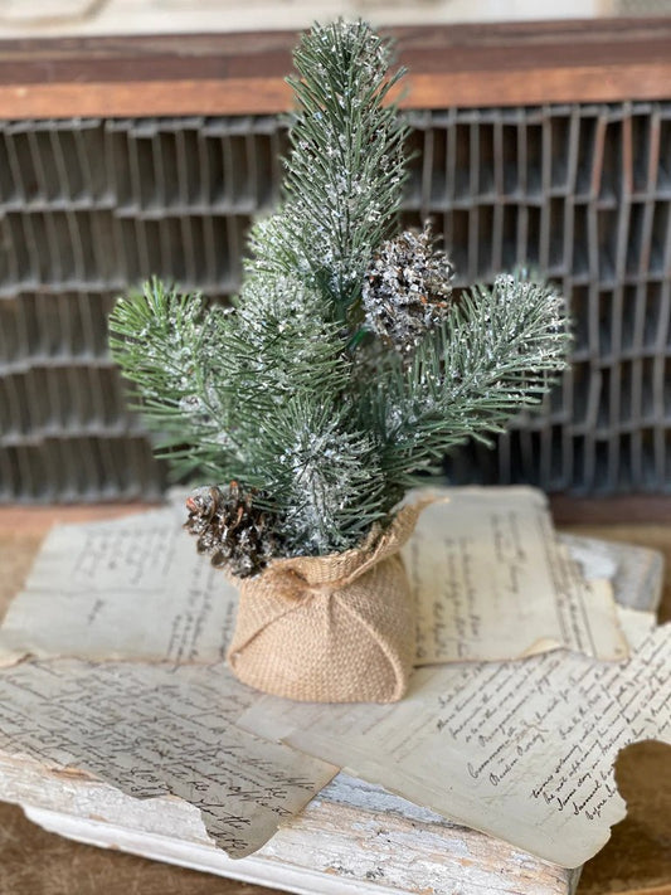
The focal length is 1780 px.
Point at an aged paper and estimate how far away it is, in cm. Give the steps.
Pixel: (501, 583)
Edges: (413, 535), (627, 648)
Apparent size = sqrt((627 - 413)**2 + (648 - 535)**2) = 242 px
Physical size ~ 12.3 cm
Distance from the camera = focal length * physical size / apparent size = 1780 * 12.3 / 242 = 90.5 cm
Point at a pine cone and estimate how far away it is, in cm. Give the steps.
Pixel: (407, 288)
Edges: (394, 346), (427, 224)
Apparent size = sqrt((427 - 394)**2 + (346 - 224)**2) = 126 px
Physical size ~ 5.2 cm
Distance from the camera = focal length * physical size / apparent size = 1780 * 5.2 / 126 = 73.5 cm
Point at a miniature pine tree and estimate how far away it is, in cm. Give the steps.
Pixel: (334, 331)
Edges: (251, 573), (387, 44)
Apparent size = sqrt((387 - 251)**2 + (573 - 44)**2) = 546 px
Physical size ~ 22.8 cm
Distance from the camera = focal length * physical size / apparent size = 1780 * 22.8 / 546 = 74.3 cm
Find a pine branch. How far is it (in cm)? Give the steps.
Pixel: (338, 163)
Edges: (335, 311), (358, 22)
Apparent size = sqrt((358 - 335)**2 + (311 - 22)**2) = 290 px
Physical size ~ 11.9 cm
Distance from the camera = focal length * physical size / apparent size = 1780 * 11.9 / 290 = 73.0 cm
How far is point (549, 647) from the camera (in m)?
0.842
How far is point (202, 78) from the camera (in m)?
0.920
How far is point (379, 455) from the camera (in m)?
0.765
